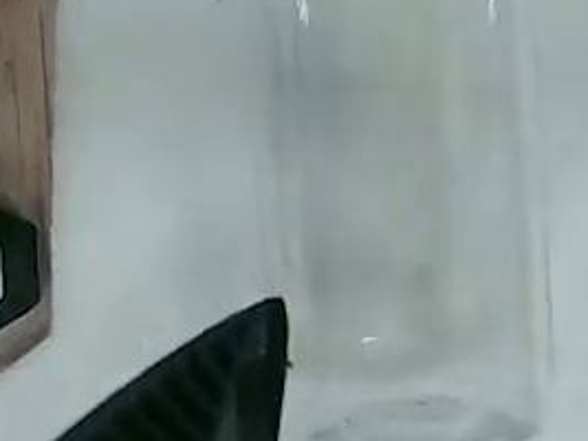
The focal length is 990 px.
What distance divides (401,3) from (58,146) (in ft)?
0.206

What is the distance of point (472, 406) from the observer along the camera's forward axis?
0.174 metres

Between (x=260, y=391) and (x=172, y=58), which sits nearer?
(x=260, y=391)

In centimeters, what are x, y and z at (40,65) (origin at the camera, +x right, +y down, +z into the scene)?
(-4.2, -2.6, 16.8)

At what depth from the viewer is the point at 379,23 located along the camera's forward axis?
171 mm

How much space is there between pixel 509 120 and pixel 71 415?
3.56 inches

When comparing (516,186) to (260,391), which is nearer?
(260,391)

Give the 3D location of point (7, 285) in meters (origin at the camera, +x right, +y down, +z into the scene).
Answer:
(-0.047, 0.011, 0.167)

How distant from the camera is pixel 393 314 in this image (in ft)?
0.565

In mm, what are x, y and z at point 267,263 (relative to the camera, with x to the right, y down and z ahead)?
(-5, 7, 171)

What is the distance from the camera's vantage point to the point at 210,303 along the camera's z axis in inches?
6.70

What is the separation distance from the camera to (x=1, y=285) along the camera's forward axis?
0.166m

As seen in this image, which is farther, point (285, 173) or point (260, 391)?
point (285, 173)

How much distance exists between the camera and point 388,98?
6.73 inches

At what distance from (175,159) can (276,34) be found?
0.090 feet

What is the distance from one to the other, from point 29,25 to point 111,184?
0.095 feet

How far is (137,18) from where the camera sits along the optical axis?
0.169m

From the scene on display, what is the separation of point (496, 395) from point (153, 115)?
0.253 ft

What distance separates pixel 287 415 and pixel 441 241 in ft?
0.133

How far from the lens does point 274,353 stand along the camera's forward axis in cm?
12.7

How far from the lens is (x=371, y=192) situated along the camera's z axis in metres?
0.171
